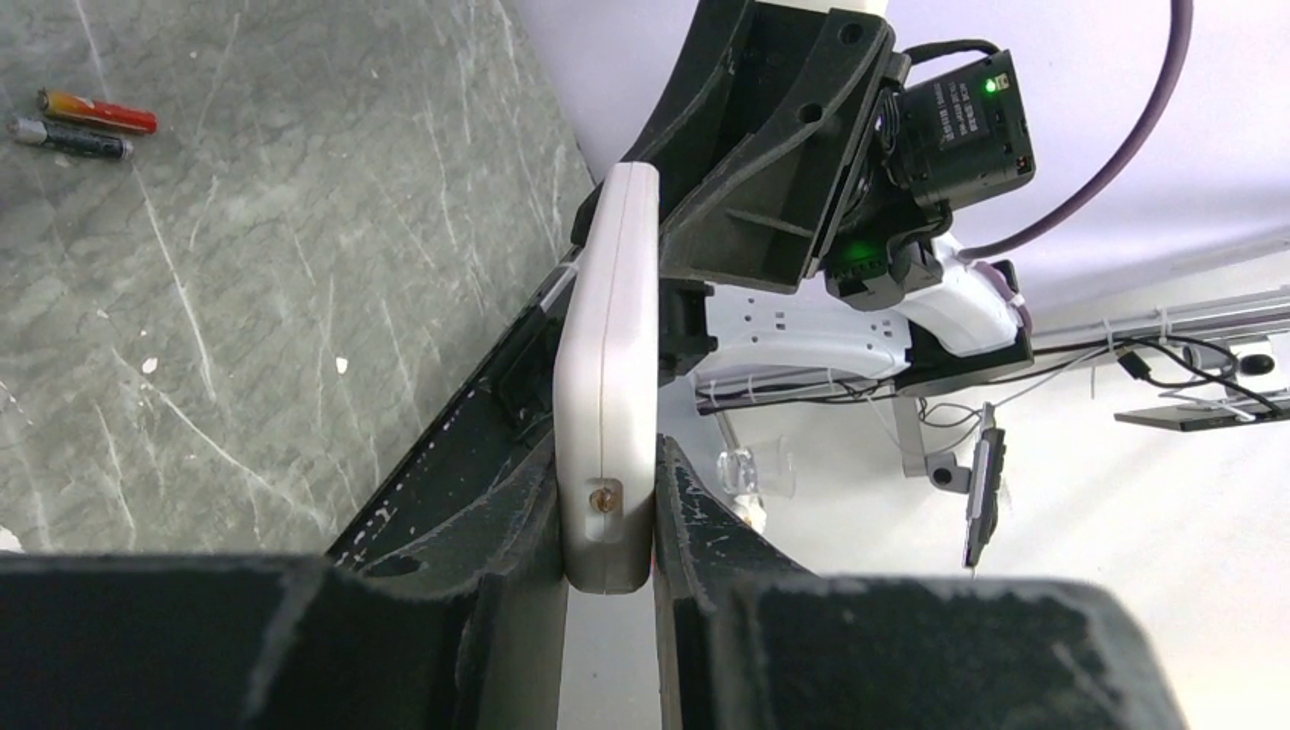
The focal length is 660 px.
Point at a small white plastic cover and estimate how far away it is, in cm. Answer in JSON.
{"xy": [606, 356], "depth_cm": 10.4}
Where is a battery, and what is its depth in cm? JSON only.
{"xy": [50, 136], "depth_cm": 27.6}
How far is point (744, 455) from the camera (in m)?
0.97
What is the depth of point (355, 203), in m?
0.43
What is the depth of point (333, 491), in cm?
37.9
